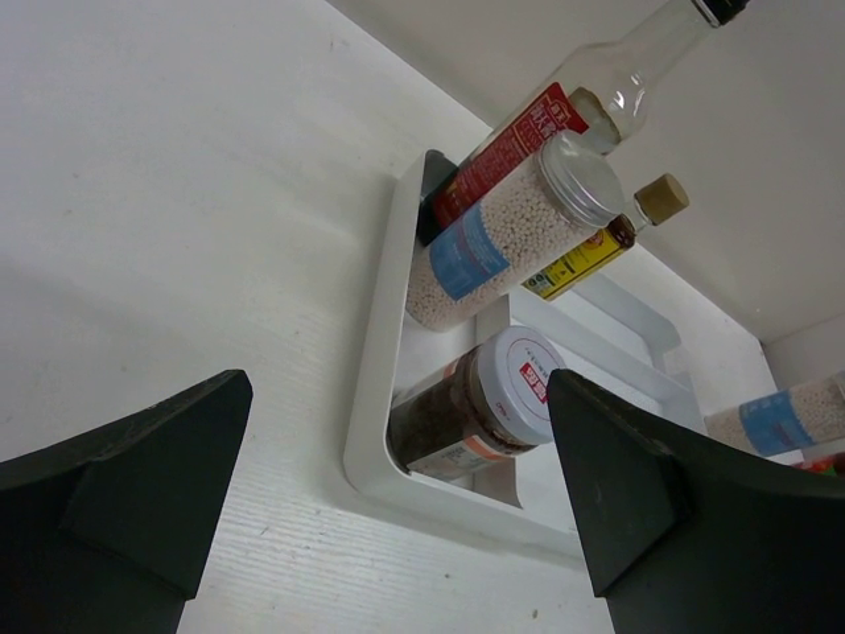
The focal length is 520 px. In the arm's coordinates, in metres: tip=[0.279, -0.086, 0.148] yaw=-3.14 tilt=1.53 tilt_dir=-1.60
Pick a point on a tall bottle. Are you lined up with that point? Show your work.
Tall bottle: at (597, 95)
Going straight down, the gripper lands at: (225, 499)
Error right in the picture ≈ 0.108 m
Error up in the picture ≈ 0.210 m
Picture right, in the arm's axes = (cos(yaw), sin(yaw)) = (cos(-3.14), sin(-3.14)) = (-1.000, -0.002)
Picture up, in the arm's axes = (-sin(yaw), cos(yaw)) = (0.002, -1.000)
Move = error right × picture right + error up × picture up = 0.108 × (-1.000, -0.002) + 0.210 × (0.002, -1.000) = (-0.108, -0.210) m
Goal = tip + move = (0.279, -0.086) + (-0.108, -0.210) = (0.171, -0.296) m
Distance to move = √((-0.108)² + (-0.210)²) = 0.236 m
Lined up (within 0.02 m)? 0.236 ≥ 0.02, so no
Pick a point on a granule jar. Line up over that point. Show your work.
Granule jar: at (477, 415)
Going straight down, the gripper lands at: (225, 499)
Error right in the picture ≈ 0.089 m
Error up in the picture ≈ 0.039 m
Picture right, in the arm's axes = (cos(yaw), sin(yaw)) = (cos(-3.14), sin(-3.14)) = (-1.000, -0.002)
Picture up, in the arm's axes = (-sin(yaw), cos(yaw)) = (0.002, -1.000)
Move = error right × picture right + error up × picture up = 0.089 × (-1.000, -0.002) + 0.039 × (0.002, -1.000) = (-0.089, -0.039) m
Goal = tip + move = (0.279, -0.086) + (-0.089, -0.039) = (0.190, -0.125) m
Distance to move = √((-0.089)² + (-0.039)²) = 0.097 m
Lined up to begin with (within 0.02 m)? 0.097 ≥ 0.02, so no
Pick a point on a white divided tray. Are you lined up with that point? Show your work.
White divided tray: at (518, 511)
Going straight down, the gripper lands at: (225, 499)
Error right in the picture ≈ 0.146 m
Error up in the picture ≈ 0.010 m (as if seen from straight overhead; perspective puts the point's pixel below the landing spot)
Picture right, in the arm's axes = (cos(yaw), sin(yaw)) = (cos(-3.14), sin(-3.14)) = (-1.000, -0.002)
Picture up, in the arm's axes = (-sin(yaw), cos(yaw)) = (0.002, -1.000)
Move = error right × picture right + error up × picture up = 0.146 × (-1.000, -0.002) + 0.010 × (0.002, -1.000) = (-0.146, -0.010) m
Goal = tip + move = (0.279, -0.086) + (-0.146, -0.010) = (0.133, -0.096) m
Distance to move = √((-0.146)² + (-0.010)²) = 0.146 m
Lined up (within 0.02 m)? 0.146 ≥ 0.02, so no
